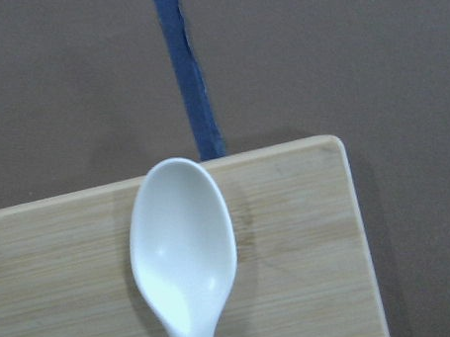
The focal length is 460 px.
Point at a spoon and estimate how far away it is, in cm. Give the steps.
Location: (182, 254)
Edge pixels: (133, 272), (235, 272)
Apparent span = 235 - 133 = 102 px
Real span ~ 3.2 cm
Distance = focal length * real span / apparent span = 460 * 3.2 / 102 = 14.4 cm
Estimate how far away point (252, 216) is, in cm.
15.4
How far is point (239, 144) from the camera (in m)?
0.17
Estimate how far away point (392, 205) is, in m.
0.17
